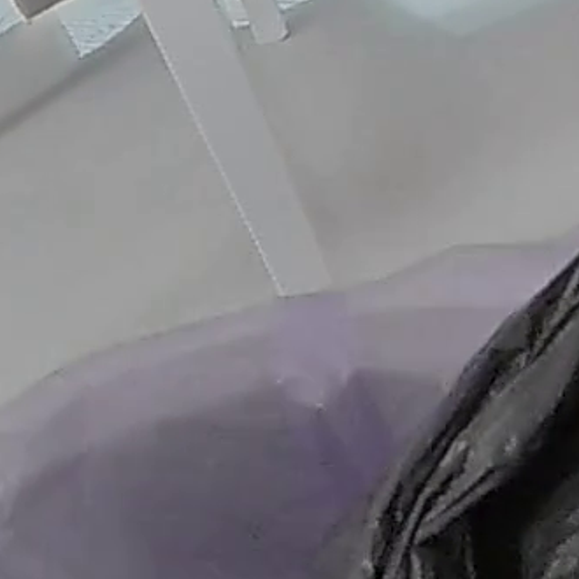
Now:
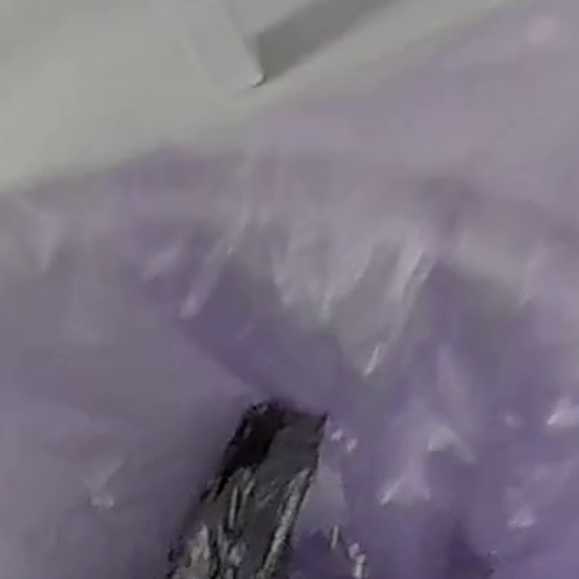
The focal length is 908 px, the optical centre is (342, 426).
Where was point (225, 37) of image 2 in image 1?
hidden
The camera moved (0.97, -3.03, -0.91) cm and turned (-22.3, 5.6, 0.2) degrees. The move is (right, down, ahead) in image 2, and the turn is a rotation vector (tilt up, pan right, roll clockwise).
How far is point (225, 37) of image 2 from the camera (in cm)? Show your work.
Match in image 1: hidden, so can't triangulate
Estimated depth: about 37.5 cm
